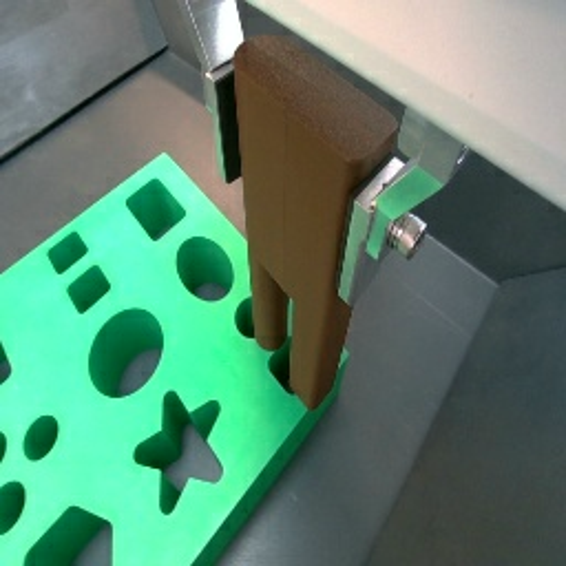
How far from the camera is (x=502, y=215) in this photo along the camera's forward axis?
29.3 centimetres

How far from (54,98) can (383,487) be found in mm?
497

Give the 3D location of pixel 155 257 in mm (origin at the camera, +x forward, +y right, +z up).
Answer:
(279, -97, 15)

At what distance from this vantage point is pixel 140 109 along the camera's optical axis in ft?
1.475

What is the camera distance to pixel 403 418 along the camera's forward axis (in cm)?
26.8

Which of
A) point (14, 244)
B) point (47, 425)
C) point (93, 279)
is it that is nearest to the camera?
point (47, 425)

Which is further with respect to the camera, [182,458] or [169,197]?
[169,197]

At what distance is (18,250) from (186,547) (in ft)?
0.987

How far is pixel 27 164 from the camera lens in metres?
0.409

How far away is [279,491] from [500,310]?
0.216 m

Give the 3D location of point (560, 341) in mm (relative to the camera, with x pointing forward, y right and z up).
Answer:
(233, 194, -30)

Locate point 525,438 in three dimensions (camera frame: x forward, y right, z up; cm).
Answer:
(20.6, 15.0, -7.1)

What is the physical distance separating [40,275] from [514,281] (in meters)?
0.401

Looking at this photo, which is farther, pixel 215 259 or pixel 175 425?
pixel 215 259

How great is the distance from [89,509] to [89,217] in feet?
0.598

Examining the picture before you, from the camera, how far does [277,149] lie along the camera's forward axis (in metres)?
0.123

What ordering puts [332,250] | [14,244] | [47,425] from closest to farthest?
[332,250], [47,425], [14,244]

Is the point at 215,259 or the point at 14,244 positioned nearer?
the point at 215,259

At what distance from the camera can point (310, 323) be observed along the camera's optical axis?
16.1 centimetres

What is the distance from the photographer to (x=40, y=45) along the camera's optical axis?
0.430m

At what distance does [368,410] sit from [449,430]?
5.8 cm

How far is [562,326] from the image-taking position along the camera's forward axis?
9.42 inches

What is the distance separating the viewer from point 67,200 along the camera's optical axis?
381 mm
